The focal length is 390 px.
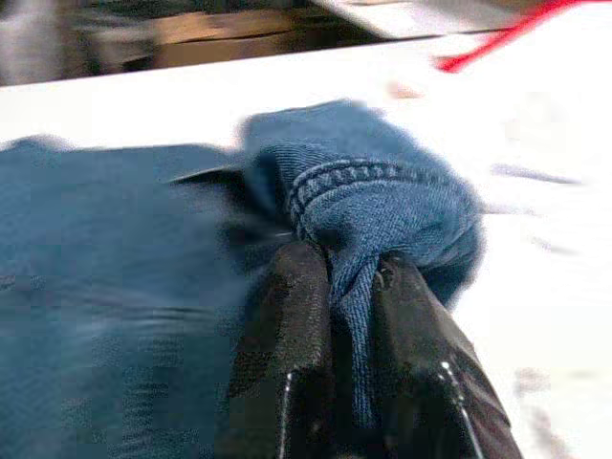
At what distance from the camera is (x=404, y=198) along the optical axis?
9.4 centimetres

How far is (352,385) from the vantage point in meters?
0.069

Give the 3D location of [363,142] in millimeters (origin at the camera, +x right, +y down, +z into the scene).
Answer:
(17, -28, 117)

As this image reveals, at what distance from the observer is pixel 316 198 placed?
0.314 ft

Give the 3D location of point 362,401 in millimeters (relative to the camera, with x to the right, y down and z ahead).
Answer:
(10, 29, 68)

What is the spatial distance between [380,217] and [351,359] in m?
0.032

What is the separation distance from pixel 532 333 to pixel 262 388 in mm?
212

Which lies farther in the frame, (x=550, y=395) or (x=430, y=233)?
(x=550, y=395)

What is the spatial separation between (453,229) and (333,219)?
35 millimetres

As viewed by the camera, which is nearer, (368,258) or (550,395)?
(368,258)

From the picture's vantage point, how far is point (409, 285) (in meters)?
0.072

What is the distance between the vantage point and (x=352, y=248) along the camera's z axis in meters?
0.082

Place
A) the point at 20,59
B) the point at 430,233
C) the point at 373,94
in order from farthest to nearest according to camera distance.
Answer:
1. the point at 20,59
2. the point at 373,94
3. the point at 430,233

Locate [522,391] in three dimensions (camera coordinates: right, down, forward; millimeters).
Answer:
(110, 80, 198)

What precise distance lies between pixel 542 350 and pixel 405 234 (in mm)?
172

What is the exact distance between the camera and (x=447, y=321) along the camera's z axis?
0.216ft

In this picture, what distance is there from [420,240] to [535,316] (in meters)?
0.175

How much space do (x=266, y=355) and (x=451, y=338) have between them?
1.18 inches

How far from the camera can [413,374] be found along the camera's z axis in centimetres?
5.9

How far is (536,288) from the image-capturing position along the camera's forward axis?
233 millimetres

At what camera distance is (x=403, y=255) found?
0.083 meters

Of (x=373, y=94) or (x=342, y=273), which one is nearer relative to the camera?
(x=342, y=273)

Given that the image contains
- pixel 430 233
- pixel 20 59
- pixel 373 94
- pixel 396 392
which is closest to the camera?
pixel 396 392
